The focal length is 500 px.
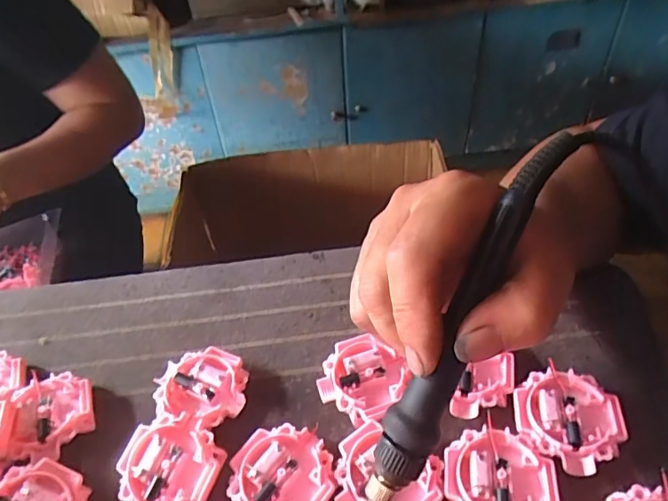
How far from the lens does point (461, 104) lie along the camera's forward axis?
1395 mm

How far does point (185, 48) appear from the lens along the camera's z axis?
44.08 inches

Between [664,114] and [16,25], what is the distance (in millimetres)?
770

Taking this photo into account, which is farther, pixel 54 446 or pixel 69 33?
pixel 69 33

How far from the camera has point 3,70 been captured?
2.126 feet

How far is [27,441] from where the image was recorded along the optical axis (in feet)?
0.915

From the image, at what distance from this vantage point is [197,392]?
11.59 inches

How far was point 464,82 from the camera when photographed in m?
1.362

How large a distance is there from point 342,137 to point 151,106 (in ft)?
1.626

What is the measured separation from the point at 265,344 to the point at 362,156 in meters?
0.517

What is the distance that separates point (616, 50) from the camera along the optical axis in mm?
1288

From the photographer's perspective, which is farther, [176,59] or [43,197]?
[176,59]

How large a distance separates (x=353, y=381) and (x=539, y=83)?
4.222ft

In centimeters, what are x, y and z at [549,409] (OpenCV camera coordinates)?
(11.2, 8.3, 26.3)

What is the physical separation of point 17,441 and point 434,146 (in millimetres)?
657

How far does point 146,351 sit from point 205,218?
1.720 ft

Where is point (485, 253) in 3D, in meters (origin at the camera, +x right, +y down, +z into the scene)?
(0.057, 0.001, 0.190)

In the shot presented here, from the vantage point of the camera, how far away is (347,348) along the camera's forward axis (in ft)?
1.003

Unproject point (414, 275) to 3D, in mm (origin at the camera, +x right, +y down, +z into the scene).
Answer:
(28, 9, 178)

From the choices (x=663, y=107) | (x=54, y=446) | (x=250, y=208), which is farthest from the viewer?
(x=250, y=208)

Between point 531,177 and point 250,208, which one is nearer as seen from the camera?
point 531,177

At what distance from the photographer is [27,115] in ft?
2.339

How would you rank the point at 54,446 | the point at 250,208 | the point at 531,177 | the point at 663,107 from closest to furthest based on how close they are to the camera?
1. the point at 531,177
2. the point at 54,446
3. the point at 663,107
4. the point at 250,208
